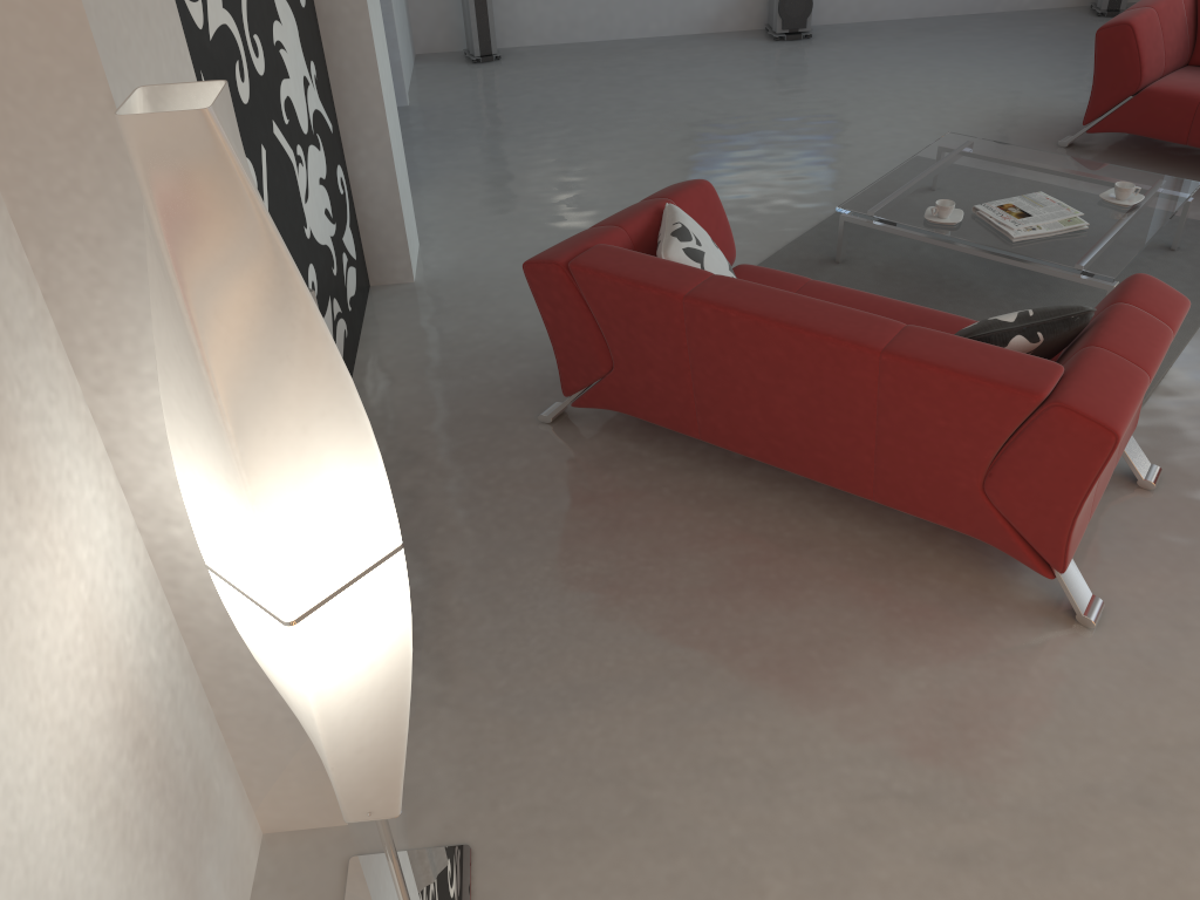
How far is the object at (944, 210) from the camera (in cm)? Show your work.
Edges: (924, 212), (963, 212)
Actual span ≈ 16.2 cm
Span in the image = 963 - 924 = 39 px
Focal length ≈ 1040 px
Depth = focal length × actual span / span in the image = 1040 × 16.2 / 39 = 432.0 cm
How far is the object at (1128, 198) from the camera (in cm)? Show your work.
Edges: (1101, 199), (1143, 193)
Actual span ≈ 17.8 cm
Span in the image = √((1143 - 1101)² + (199 - 193)²) = 42 px
Depth = focal length × actual span / span in the image = 1040 × 17.8 / 42 = 440.8 cm
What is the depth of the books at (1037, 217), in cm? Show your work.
Edges: (973, 208), (1088, 226)
Actual span ≈ 47.9 cm
Span in the image = √((1088 - 973)² + (226 - 208)²) = 116 px
Depth = focal length × actual span / span in the image = 1040 × 47.9 / 116 = 429.4 cm
